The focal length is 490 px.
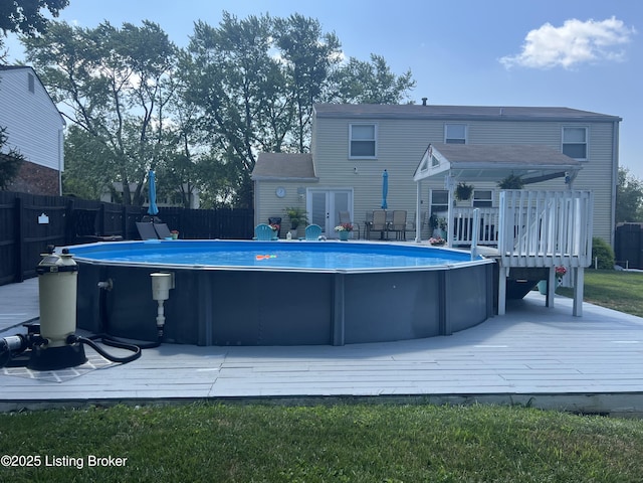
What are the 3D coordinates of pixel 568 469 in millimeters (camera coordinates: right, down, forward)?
(1129, 1042, 2223)

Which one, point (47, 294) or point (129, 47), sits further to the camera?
point (129, 47)

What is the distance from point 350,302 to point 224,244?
7881 millimetres

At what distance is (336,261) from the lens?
29.8ft

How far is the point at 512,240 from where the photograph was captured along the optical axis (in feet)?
20.4

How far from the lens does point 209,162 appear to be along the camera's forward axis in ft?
86.3

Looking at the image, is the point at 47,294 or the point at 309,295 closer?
the point at 47,294

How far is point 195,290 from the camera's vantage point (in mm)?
4402

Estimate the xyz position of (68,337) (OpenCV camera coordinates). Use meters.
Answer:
(-1.91, 0.72, 3.67)

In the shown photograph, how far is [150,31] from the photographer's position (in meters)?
25.9

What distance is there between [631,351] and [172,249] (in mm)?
9666

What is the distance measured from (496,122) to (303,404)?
1523 cm

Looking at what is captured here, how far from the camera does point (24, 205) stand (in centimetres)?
866

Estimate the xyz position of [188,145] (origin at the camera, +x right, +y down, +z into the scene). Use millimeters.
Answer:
(-7418, -5346, 27047)

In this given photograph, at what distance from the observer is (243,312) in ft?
14.5

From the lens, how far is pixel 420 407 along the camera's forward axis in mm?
3033

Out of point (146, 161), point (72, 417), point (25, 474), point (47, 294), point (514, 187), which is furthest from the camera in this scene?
point (146, 161)

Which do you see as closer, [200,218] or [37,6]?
[37,6]

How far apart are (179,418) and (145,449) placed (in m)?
0.39

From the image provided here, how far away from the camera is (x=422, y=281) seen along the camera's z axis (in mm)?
4754

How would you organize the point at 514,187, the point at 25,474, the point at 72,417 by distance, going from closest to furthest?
1. the point at 25,474
2. the point at 72,417
3. the point at 514,187

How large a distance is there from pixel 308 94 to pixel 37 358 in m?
25.6

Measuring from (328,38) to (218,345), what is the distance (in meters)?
27.0
